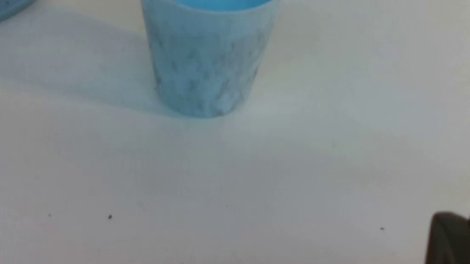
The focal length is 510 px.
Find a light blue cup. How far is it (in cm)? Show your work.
Position in the image: (210, 20)
Opposite edges: (147, 33), (276, 12)
Span in pixels = √((276 − 147)² + (33 − 12)²) = 131 px
Actual span ≈ 6.6 cm
Depth = focal length × actual span ÷ span in pixels = 510 × 6.6 ÷ 131 = 25.7 cm
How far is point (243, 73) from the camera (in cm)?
27.7
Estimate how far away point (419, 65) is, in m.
0.360
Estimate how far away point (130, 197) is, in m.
0.258
